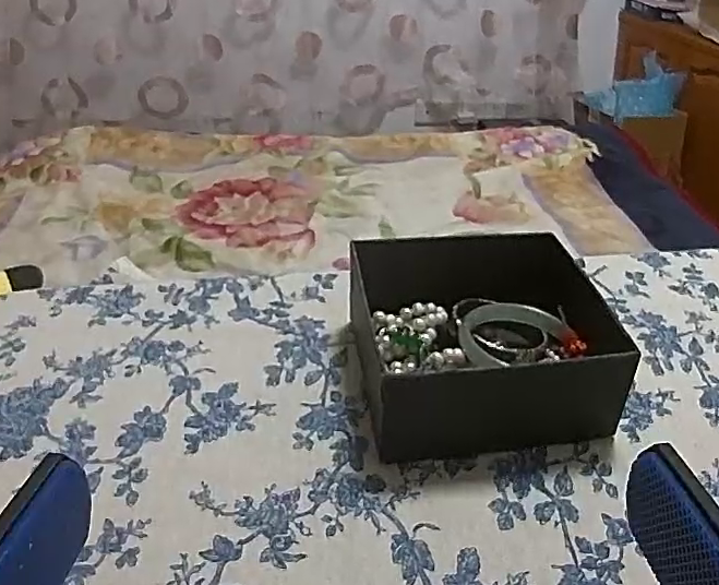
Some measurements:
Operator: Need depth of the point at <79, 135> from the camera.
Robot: I'd say 134.8 centimetres.
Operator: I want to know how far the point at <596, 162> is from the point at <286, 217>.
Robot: approx 70.6 centimetres
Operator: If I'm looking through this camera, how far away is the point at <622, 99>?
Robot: 185.4 centimetres.
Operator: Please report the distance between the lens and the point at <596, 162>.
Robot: Approximately 140.2 centimetres.
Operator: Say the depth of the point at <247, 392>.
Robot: 36.5 centimetres from the camera.
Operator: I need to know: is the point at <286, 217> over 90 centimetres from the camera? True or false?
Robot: True
